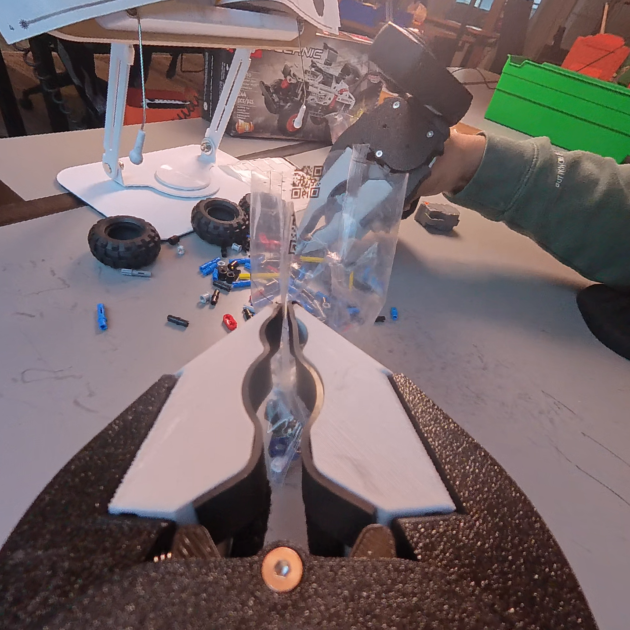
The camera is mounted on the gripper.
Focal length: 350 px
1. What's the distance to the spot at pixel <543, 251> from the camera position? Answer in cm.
~52.7 cm
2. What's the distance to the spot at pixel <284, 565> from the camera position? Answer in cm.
~5.0 cm
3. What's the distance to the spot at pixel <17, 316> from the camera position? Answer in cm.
~23.5 cm
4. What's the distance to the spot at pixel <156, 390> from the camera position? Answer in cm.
~8.7 cm
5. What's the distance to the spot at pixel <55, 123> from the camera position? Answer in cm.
~165.2 cm
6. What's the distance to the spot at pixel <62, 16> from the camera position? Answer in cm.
~21.3 cm
